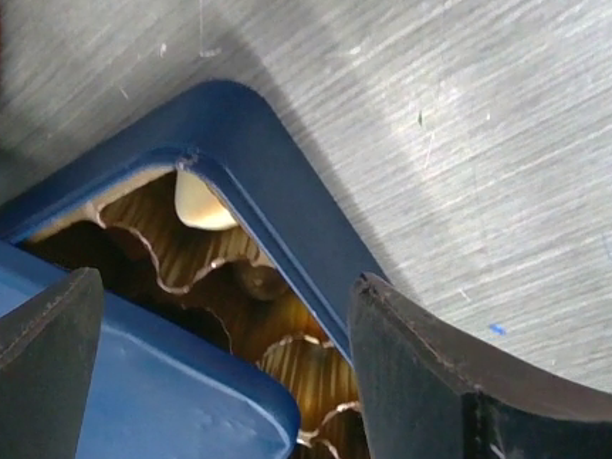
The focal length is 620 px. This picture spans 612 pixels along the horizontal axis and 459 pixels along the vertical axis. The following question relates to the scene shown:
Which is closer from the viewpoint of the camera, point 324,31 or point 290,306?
point 324,31

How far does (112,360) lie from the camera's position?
216 mm

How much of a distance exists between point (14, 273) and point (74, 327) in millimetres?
98

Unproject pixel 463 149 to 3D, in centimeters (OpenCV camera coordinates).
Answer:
(5.5, -2.9, 22.6)

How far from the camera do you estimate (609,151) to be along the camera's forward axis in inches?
8.62

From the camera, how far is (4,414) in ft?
0.278

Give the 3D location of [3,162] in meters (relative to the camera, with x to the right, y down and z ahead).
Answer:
(-0.136, -0.030, 0.262)

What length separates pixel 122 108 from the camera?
23.7cm

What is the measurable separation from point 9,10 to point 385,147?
5.97 inches

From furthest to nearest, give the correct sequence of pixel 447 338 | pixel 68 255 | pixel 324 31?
1. pixel 68 255
2. pixel 324 31
3. pixel 447 338

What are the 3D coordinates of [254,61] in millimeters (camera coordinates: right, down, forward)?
(-19, -60, 218)

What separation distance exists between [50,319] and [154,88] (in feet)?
0.468

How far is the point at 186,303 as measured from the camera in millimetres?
225

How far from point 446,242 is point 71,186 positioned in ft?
0.476

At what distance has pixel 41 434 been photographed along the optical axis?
0.334 feet

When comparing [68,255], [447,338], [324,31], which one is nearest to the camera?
[447,338]

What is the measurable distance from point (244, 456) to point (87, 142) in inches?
5.52

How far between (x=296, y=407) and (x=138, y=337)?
6.1 centimetres

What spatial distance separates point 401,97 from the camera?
21.8cm

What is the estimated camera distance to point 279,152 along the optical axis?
0.218 meters

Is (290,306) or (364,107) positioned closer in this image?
(364,107)

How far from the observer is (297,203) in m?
0.215

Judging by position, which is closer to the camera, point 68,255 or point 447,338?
point 447,338
